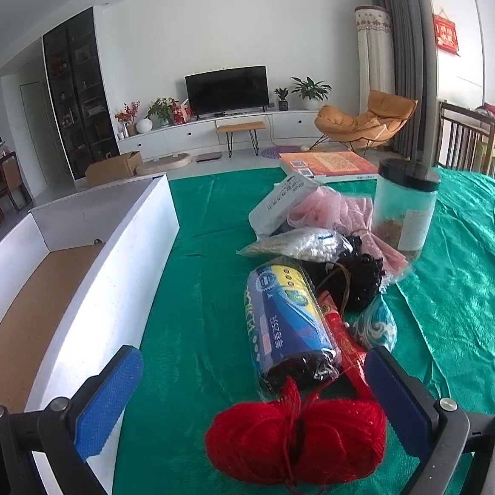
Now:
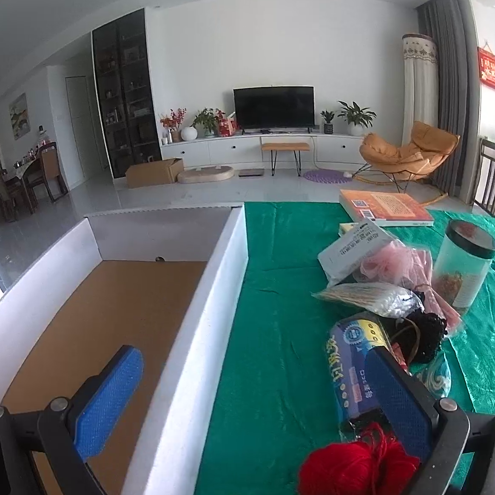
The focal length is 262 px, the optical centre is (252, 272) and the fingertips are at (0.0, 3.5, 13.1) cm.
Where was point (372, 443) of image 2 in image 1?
[288, 402]
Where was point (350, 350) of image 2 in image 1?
[261, 298]
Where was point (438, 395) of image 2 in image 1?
[380, 345]
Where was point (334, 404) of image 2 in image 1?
[251, 359]
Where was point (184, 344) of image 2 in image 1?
[78, 300]
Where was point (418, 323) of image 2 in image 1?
[349, 266]
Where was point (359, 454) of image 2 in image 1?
[265, 414]
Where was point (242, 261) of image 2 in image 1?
[170, 230]
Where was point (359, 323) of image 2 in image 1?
[272, 269]
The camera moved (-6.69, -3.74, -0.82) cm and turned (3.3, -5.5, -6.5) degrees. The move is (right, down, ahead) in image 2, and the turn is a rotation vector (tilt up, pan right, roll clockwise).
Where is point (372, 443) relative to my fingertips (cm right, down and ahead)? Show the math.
Match in image 1: (288, 402)
Lens distortion: too large to triangulate
Depth ≈ 15.6 cm
Right of the camera ≈ 9.4 cm
Down from the camera ≈ 13.3 cm
Offset = (right, down, depth) − fingertips = (9.4, 13.3, 15.6) − (0.0, 3.5, 13.1) = (9.4, 9.8, 2.5) cm
Between the fingers? no
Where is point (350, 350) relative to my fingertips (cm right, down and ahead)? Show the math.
Match in image 1: (261, 298)
Lens distortion: too large to triangulate
Depth ≈ 22.9 cm
Right of the camera ≈ 9.3 cm
Down from the camera ≈ 7.4 cm
Offset = (right, down, depth) − fingertips = (9.3, 7.4, 22.9) − (0.0, 3.5, 13.1) = (9.3, 3.9, 9.8) cm
Between the fingers? no
